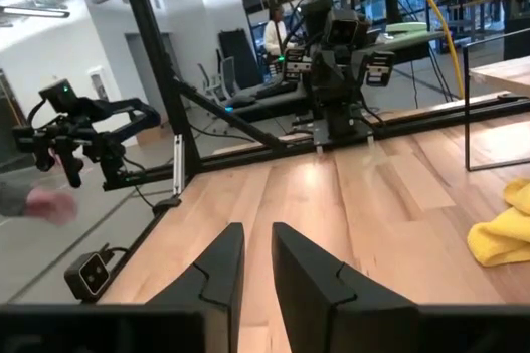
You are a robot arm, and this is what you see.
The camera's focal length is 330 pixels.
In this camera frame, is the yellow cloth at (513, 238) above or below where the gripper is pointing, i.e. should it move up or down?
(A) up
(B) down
(B) down
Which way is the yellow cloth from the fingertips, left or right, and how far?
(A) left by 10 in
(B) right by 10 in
(B) right by 10 in
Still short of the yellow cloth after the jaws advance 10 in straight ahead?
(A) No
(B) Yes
(A) No
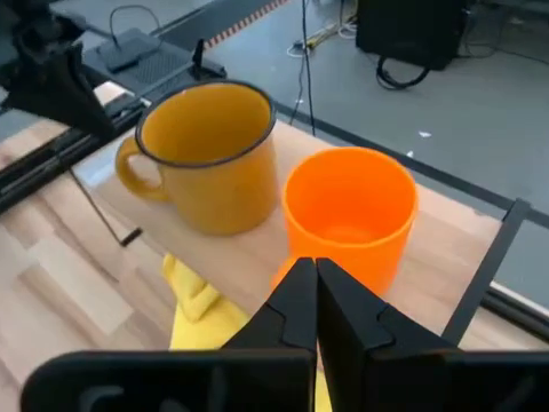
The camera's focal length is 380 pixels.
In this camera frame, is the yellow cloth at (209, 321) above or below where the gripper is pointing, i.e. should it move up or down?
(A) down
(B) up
(A) down
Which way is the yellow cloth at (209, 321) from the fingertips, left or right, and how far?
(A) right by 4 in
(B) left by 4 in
(B) left by 4 in
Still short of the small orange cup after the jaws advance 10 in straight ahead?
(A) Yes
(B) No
(B) No
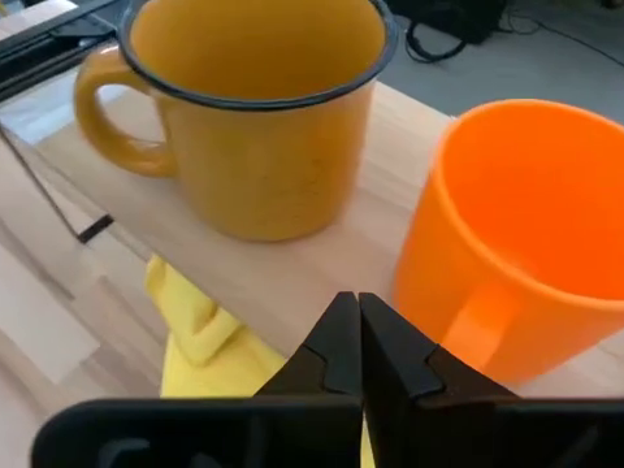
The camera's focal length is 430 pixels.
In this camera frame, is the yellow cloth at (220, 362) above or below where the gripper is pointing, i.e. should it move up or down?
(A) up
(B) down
(B) down
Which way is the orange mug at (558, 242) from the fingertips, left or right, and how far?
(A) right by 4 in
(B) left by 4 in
(A) right by 4 in
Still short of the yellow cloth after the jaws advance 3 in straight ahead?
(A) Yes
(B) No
(A) Yes
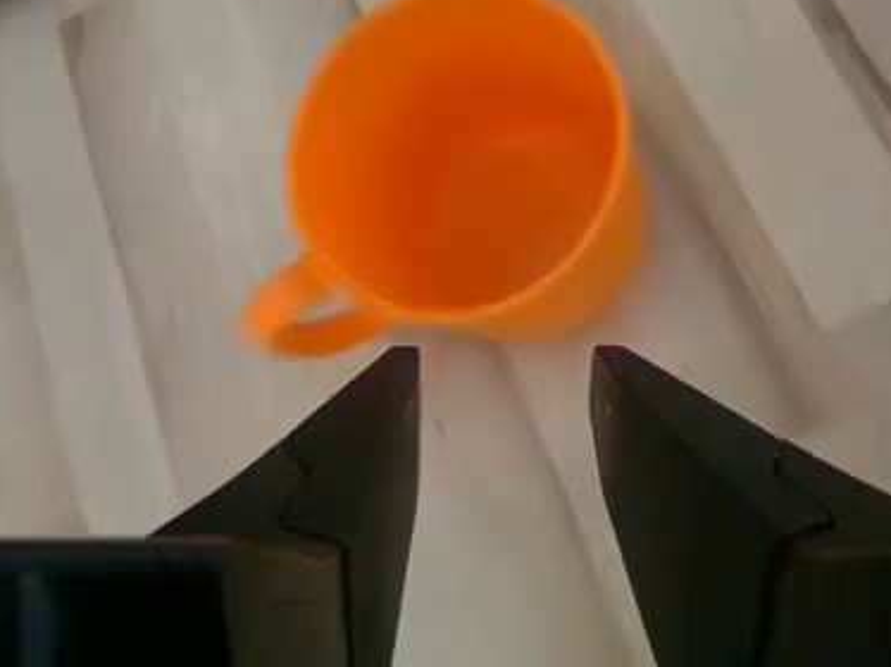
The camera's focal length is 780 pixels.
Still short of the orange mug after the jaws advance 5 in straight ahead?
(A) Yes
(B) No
(A) Yes
